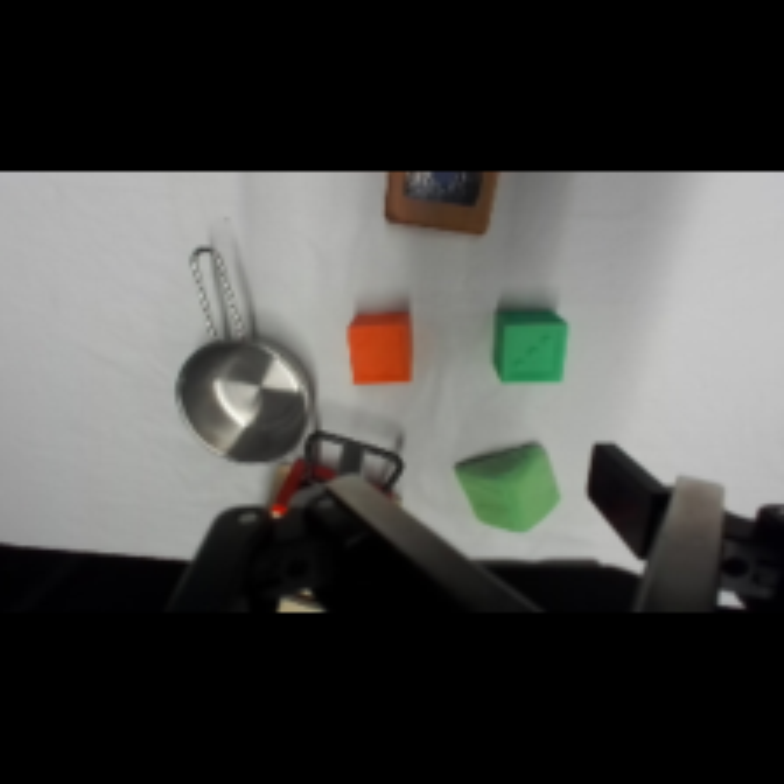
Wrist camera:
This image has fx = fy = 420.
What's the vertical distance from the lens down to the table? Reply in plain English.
The camera is at 427 mm.
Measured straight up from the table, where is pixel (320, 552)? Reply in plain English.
It's 347 mm up.
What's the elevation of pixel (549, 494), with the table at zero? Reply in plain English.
It's 21 mm up.
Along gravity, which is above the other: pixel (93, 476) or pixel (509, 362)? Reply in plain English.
Pixel (509, 362) is higher.
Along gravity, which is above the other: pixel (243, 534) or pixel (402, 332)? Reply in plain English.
It's pixel (243, 534).
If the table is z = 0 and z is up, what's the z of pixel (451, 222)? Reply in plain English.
Its height is 29 mm.
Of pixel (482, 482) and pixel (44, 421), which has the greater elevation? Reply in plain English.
Pixel (482, 482) is higher.
